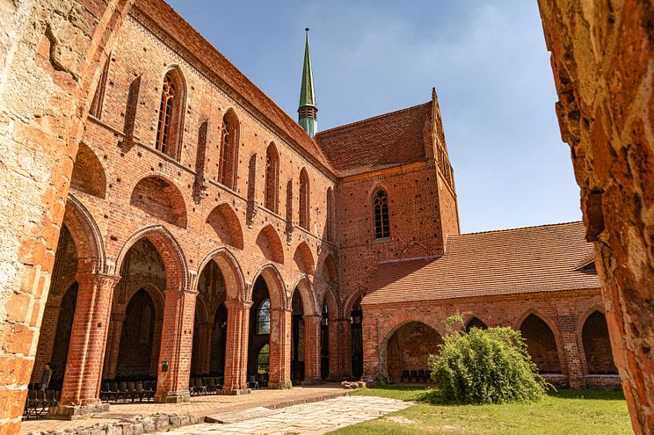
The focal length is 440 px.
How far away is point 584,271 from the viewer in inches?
634

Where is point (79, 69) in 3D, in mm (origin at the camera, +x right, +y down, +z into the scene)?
(-1951, -1164, 3439)

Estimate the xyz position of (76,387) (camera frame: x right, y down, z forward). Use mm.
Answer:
(-5470, 3716, 9508)

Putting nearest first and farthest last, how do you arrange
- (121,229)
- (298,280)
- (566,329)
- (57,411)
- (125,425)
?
1. (125,425)
2. (57,411)
3. (121,229)
4. (566,329)
5. (298,280)

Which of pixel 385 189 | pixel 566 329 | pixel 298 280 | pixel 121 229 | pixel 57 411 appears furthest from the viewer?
pixel 385 189

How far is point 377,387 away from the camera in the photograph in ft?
56.5

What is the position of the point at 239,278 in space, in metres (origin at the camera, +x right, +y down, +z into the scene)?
(-3.15, 2.18, 15.69)

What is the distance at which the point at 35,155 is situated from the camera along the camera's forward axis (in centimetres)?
295

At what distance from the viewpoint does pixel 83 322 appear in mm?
10062

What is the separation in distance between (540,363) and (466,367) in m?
7.69

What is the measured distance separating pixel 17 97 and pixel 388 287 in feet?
58.6

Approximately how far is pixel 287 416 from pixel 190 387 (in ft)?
21.6

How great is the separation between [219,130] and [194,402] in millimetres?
9028

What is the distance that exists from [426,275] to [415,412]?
34.4 ft

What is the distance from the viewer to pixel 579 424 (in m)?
7.85

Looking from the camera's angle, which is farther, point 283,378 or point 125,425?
point 283,378

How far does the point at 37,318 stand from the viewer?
2.85 m

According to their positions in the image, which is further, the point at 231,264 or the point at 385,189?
the point at 385,189

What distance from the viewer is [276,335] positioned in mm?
17860

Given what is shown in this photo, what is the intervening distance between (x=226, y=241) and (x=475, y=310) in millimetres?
9801

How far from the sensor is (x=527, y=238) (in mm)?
19797

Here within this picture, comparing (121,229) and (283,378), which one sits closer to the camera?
(121,229)

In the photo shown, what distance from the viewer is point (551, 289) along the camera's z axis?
1570cm
